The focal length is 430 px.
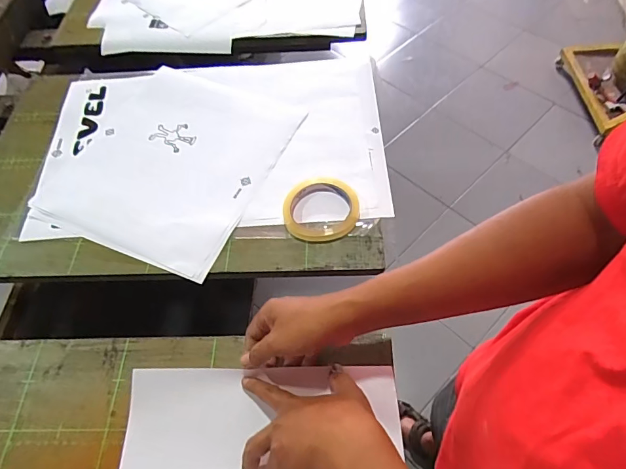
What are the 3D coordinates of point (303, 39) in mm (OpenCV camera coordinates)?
(-16, -356, 786)

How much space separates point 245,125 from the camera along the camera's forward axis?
66.9cm

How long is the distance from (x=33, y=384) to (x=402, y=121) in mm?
1775

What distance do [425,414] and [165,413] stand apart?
3.102 feet

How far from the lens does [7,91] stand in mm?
759

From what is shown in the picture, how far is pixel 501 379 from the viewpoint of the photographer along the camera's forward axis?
32.1 cm

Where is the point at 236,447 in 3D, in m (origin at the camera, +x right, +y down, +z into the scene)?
(-0.077, 0.215, 0.429)

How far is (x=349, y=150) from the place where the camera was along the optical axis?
24.98 inches

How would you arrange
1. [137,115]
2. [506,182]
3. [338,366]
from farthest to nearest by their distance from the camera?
[506,182] > [137,115] > [338,366]

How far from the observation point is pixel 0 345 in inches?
19.75

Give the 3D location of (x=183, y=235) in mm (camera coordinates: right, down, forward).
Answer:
(-170, 2, 568)

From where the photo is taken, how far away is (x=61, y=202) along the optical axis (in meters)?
0.61

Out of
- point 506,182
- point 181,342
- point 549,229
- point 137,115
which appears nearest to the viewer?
point 549,229

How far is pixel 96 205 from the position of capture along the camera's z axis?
607mm

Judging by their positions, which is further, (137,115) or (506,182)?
(506,182)

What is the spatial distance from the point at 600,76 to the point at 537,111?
278 millimetres

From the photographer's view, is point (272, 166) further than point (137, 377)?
Yes

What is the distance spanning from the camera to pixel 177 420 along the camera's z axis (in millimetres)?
439

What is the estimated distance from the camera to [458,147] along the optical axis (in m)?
1.84

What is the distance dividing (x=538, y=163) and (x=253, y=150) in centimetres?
153.2

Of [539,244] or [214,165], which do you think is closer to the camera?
[539,244]

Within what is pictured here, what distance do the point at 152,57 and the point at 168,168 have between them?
0.871 ft

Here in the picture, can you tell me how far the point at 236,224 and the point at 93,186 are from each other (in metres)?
0.22
